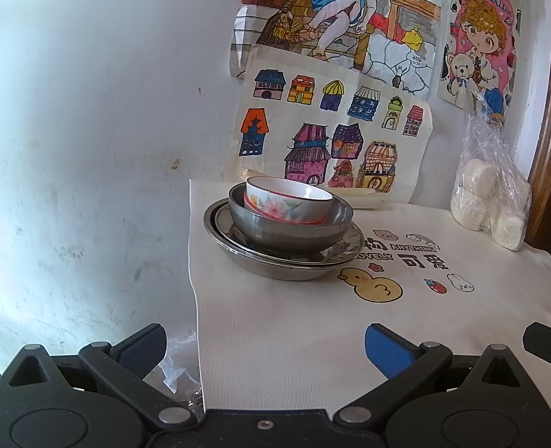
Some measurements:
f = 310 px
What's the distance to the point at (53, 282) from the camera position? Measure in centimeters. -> 48.8 cm
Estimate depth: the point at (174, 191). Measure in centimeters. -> 48.2 cm
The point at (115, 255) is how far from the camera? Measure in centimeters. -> 50.3 cm
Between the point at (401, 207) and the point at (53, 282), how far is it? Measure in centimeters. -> 69.5 cm
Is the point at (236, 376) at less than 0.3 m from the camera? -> Yes
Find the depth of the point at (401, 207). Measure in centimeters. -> 55.6 cm
